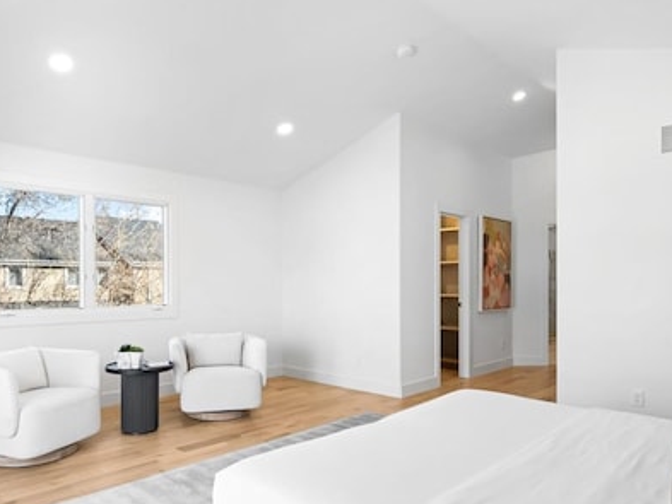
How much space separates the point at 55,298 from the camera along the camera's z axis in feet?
15.3

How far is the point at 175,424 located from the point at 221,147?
2.80 m

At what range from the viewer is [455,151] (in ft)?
21.8

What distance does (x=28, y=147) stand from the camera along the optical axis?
449cm

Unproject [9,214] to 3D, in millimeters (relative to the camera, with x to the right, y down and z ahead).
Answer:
(-2889, -332, 4415)

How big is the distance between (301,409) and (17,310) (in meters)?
2.72

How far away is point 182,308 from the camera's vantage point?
18.3 ft

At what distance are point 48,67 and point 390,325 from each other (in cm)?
387

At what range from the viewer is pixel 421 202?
19.6 ft

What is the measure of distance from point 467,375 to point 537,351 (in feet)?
5.33

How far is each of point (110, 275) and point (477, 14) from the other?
398cm

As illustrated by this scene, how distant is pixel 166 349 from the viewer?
5.43 metres

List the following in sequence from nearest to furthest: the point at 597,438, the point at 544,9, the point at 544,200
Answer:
the point at 597,438 → the point at 544,9 → the point at 544,200

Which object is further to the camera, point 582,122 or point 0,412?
point 582,122

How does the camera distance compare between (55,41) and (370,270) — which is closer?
(55,41)

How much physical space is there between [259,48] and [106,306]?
2.82 metres

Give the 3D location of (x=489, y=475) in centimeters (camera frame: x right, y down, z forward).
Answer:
(48, 71, 168)

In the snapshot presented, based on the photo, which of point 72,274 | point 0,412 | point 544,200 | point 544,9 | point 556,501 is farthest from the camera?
point 544,200

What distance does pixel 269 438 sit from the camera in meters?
3.95

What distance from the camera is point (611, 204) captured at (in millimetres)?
4276

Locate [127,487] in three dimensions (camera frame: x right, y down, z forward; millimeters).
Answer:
(-1202, 1357, 2847)

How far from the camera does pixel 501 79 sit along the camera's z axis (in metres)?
5.51
